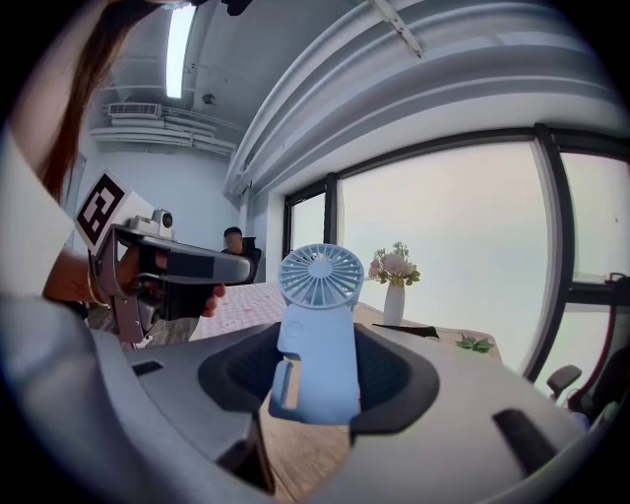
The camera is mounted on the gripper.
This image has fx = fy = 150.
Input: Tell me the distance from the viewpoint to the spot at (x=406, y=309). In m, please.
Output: 0.943 meters or so.
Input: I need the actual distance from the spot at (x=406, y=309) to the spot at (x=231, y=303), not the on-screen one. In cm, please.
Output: It comes to 112.5 centimeters.
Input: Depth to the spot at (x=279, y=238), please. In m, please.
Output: Approximately 2.103 meters.
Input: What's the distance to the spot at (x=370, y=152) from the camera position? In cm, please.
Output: About 98.3 centimeters.
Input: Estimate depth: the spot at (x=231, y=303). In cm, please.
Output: Close to 70.5 centimeters.
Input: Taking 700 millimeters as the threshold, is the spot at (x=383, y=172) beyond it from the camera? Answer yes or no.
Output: Yes.
